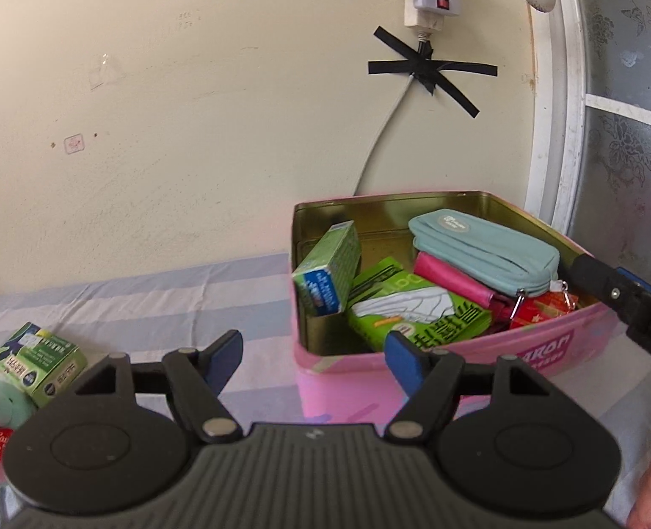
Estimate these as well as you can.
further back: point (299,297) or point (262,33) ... point (262,33)
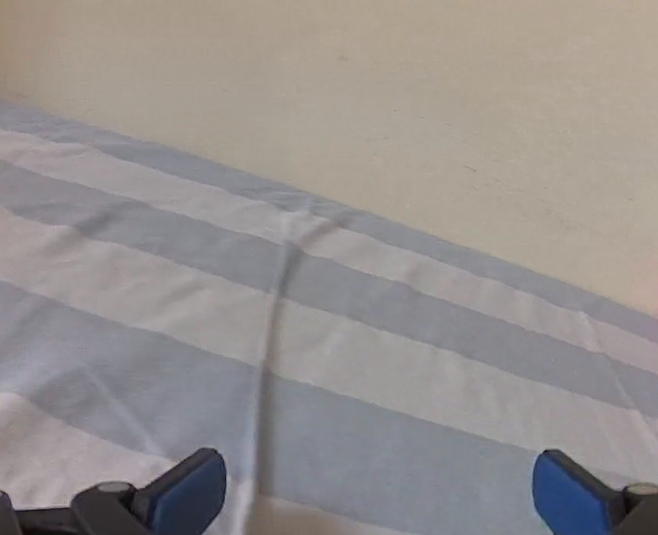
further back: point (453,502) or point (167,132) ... point (167,132)
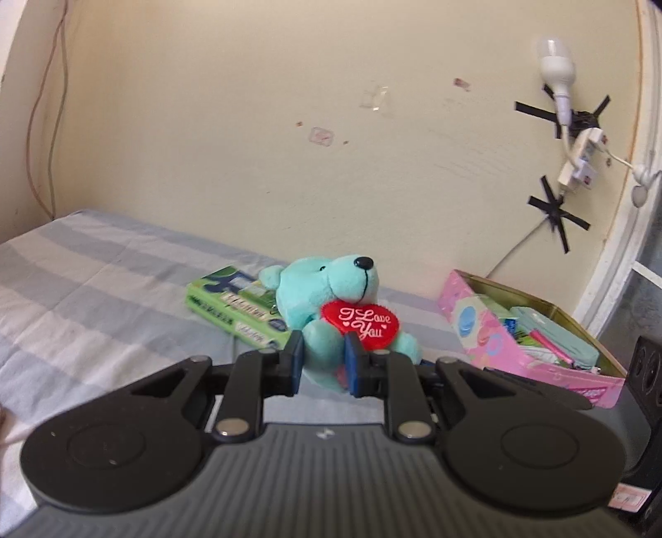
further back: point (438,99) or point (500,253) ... point (500,253)
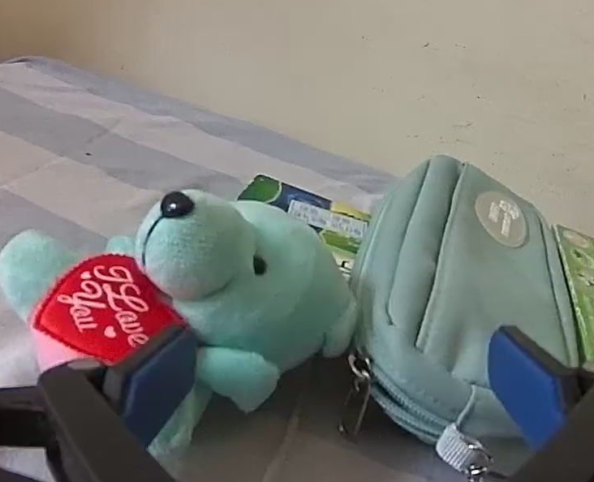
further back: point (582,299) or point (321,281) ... point (582,299)
